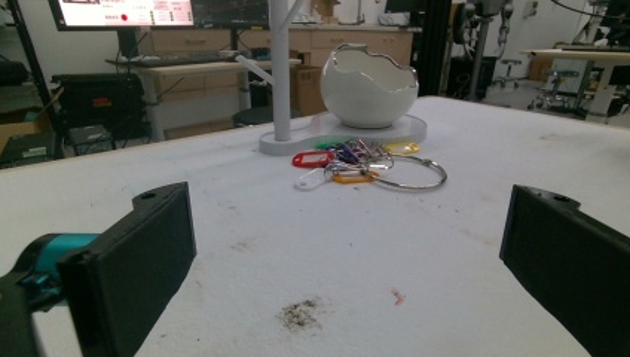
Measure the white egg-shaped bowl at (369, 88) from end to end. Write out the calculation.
Physical size ≈ 12.5 cm
Endpoints: (322, 69), (407, 109)
Size in the image = √((407 - 322)² + (109 - 69)²) = 94 px
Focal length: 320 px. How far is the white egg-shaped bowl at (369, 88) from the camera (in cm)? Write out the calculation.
Distance from the camera = focal length × physical size / size in the image = 320 × 12.5 / 94 = 42.6 cm
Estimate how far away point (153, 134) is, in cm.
173.6
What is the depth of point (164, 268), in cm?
7.0
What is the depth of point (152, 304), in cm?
6.6
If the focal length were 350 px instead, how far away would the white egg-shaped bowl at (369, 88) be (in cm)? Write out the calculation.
Distance from the camera = focal length × physical size / size in the image = 350 × 12.5 / 94 = 46.5 cm
